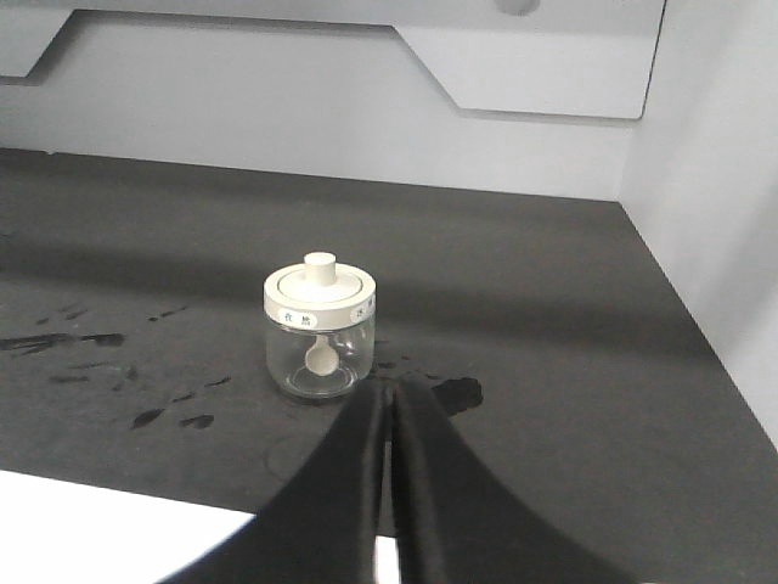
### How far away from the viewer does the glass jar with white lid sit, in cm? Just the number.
40.1

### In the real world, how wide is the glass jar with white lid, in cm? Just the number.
7.3

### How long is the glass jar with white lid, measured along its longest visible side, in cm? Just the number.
10.7

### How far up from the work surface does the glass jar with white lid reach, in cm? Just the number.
9.7

